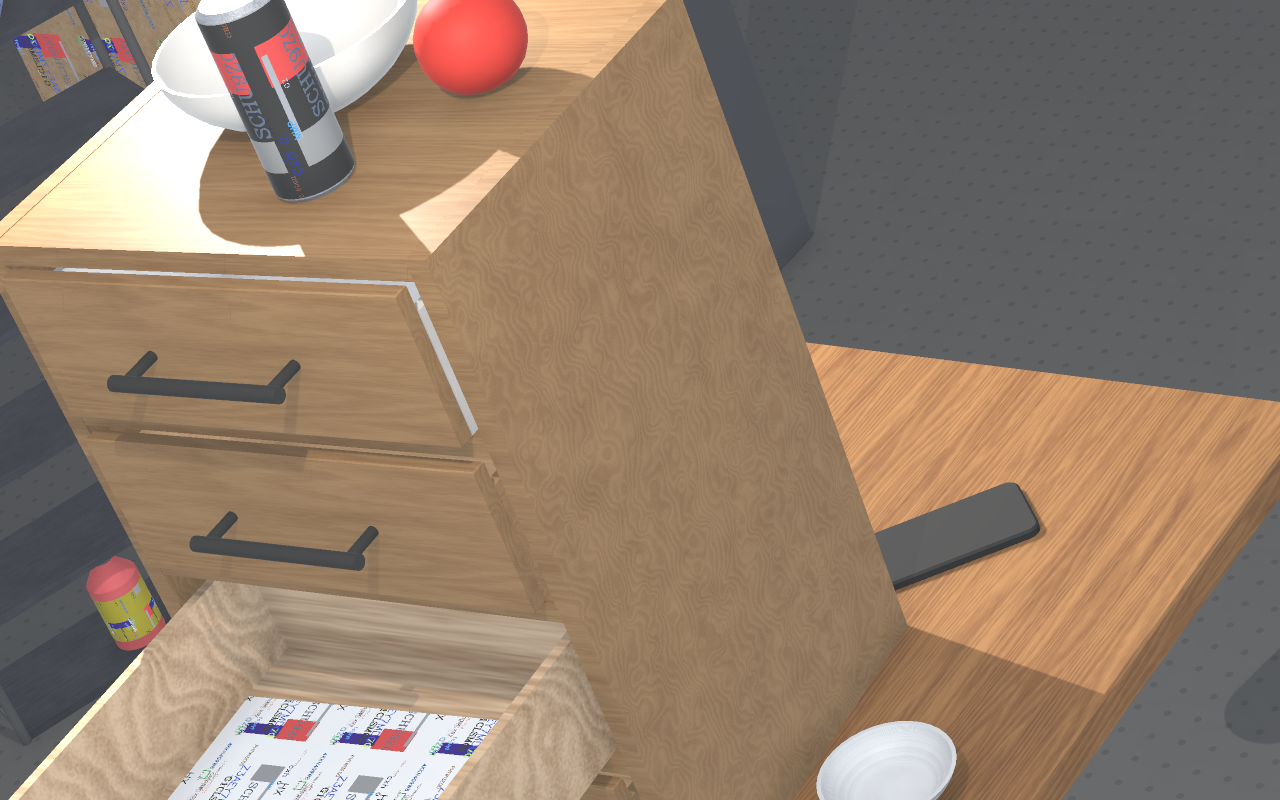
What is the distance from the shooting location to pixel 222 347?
6.110ft

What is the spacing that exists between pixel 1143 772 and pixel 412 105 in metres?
1.534

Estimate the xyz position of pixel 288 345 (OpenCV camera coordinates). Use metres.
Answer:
(-0.214, -0.033, 1.827)

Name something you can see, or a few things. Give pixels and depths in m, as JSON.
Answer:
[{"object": "can", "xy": [277, 96], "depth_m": 1.800}]

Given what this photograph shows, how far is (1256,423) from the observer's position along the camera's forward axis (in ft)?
7.425

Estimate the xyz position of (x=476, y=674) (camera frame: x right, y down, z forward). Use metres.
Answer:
(-0.112, 0.189, 2.065)

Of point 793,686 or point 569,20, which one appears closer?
point 569,20

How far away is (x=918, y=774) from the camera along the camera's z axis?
2.057m

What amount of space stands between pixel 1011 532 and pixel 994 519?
0.079 ft

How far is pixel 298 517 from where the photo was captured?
1937 millimetres

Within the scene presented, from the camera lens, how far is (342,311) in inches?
70.03

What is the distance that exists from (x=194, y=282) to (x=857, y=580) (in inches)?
21.93

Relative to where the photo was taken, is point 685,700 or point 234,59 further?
point 685,700

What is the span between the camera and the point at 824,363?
8.289ft

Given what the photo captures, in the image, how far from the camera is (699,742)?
1.986 meters

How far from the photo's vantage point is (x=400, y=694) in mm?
2075

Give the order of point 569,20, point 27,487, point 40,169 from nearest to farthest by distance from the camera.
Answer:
point 569,20
point 40,169
point 27,487

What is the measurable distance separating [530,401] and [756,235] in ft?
0.866
